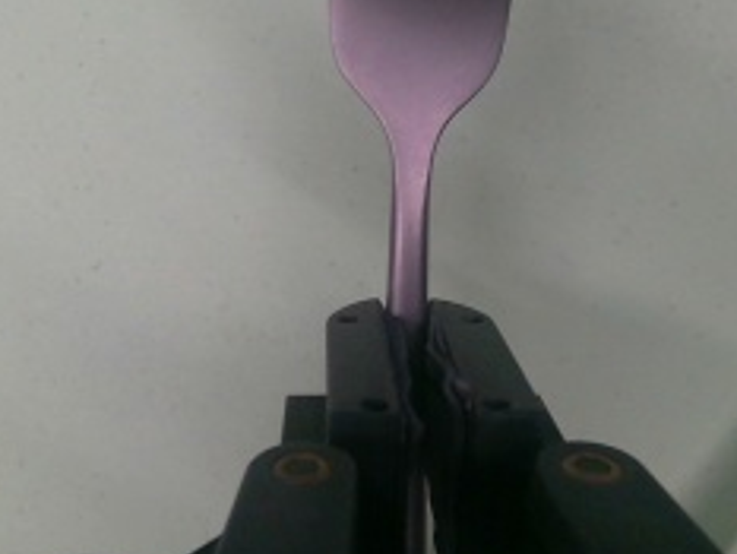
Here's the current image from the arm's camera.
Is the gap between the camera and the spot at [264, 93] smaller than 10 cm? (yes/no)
no
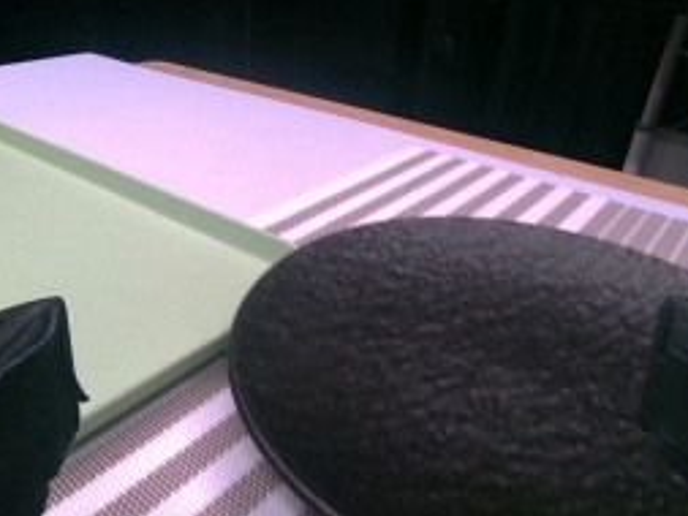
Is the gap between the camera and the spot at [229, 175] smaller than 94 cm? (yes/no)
yes
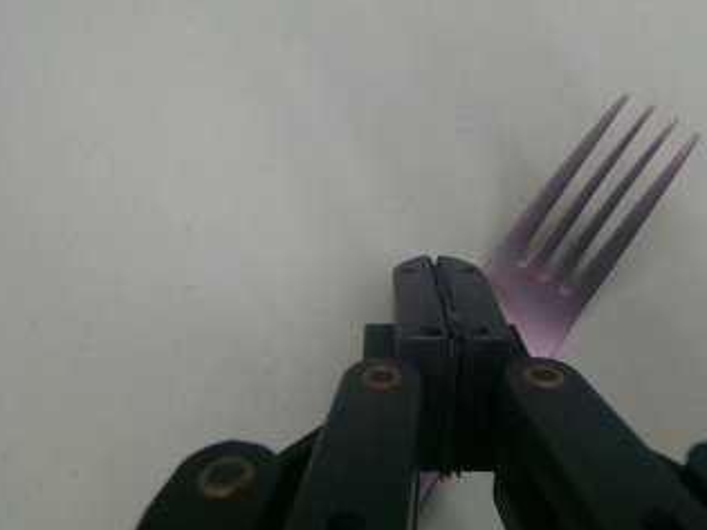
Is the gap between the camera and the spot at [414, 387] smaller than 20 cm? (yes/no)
yes
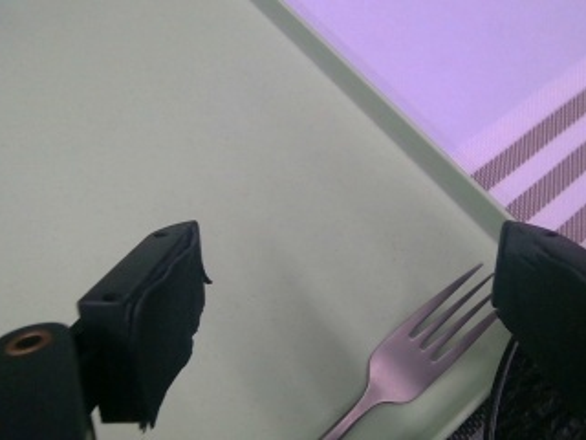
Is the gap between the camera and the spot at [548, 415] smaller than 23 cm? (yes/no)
yes
